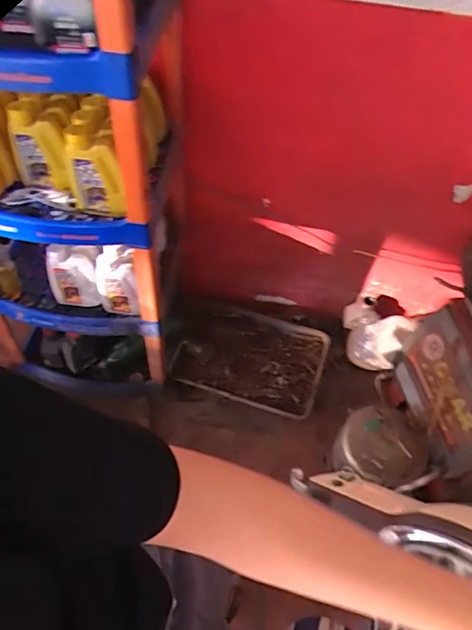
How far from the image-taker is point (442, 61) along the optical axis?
1.153m

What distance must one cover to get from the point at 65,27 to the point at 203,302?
1187 mm

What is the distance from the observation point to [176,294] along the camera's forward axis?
76.24 inches

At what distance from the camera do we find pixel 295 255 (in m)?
1.754

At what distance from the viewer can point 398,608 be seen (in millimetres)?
387

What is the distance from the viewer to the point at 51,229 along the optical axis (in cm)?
114.4

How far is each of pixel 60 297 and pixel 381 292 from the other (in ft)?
3.540

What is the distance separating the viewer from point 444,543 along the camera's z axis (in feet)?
1.572

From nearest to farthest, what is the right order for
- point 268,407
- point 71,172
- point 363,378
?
point 71,172
point 268,407
point 363,378

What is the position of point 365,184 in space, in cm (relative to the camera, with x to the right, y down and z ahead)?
(44.0, -44.6, 167.1)

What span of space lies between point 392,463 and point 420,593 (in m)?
0.818

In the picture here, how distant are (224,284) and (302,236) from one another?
1.625ft

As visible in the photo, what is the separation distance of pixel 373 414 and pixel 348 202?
0.873 metres

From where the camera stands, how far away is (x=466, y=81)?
3.929 ft

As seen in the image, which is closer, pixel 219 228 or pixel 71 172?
pixel 71 172

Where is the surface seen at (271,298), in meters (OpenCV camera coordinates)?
(0.140, -0.064, 1.948)

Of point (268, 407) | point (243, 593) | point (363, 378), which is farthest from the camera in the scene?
point (363, 378)

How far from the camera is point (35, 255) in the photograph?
1633mm

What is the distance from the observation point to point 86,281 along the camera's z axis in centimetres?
138.7

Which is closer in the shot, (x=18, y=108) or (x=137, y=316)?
(x=18, y=108)

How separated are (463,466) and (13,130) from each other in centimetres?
132.4

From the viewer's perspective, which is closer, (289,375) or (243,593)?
(243,593)

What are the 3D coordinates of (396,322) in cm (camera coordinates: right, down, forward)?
(51.2, 2.5, 156.2)
